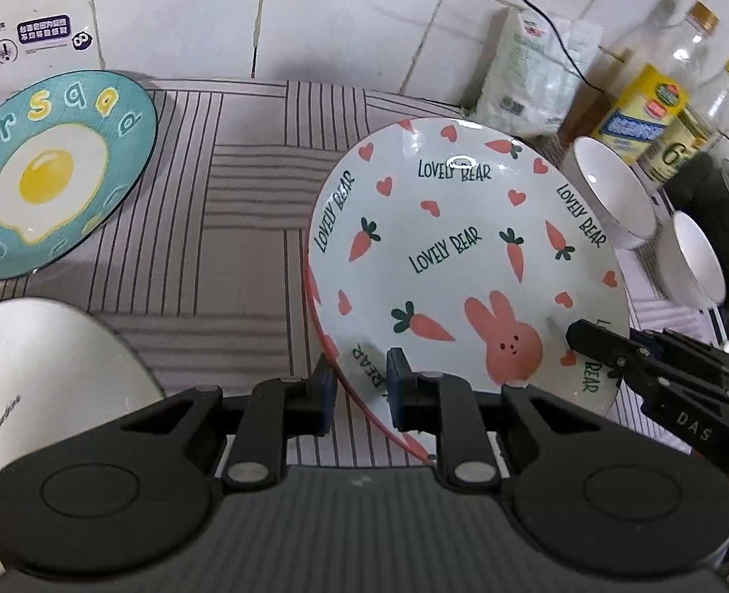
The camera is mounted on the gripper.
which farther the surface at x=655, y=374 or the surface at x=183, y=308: The surface at x=183, y=308.
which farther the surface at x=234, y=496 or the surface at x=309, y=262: The surface at x=309, y=262.
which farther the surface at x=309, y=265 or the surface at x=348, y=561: The surface at x=309, y=265.
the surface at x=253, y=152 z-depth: 27.6 cm.
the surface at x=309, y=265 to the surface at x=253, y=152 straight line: 16.7 cm.
